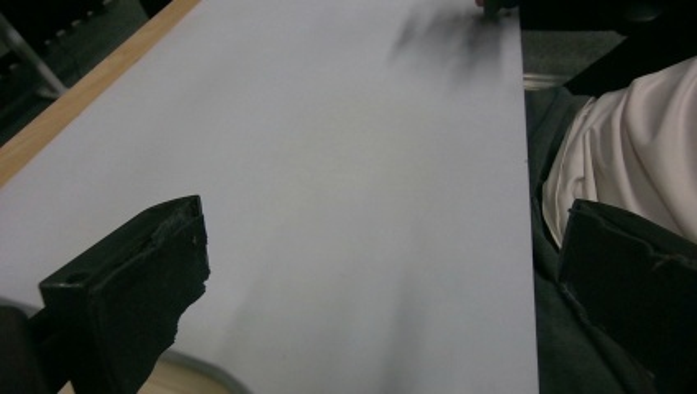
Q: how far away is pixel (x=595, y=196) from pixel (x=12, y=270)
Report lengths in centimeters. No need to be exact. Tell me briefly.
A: Pixel (x=12, y=270) and pixel (x=595, y=196) sit about 50cm from each other.
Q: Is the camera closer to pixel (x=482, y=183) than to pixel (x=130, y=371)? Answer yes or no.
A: no
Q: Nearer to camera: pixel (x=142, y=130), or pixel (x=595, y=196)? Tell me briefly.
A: Between pixel (x=142, y=130) and pixel (x=595, y=196), the lens is nearest to pixel (x=595, y=196).
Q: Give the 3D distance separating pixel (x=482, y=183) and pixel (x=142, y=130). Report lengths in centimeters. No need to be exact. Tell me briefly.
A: The straight-line distance between pixel (x=482, y=183) and pixel (x=142, y=130) is 36cm.
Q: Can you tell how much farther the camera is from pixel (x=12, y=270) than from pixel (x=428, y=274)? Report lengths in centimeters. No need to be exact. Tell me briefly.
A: The additional distance from the camera to pixel (x=12, y=270), beyond pixel (x=428, y=274), is 4cm.
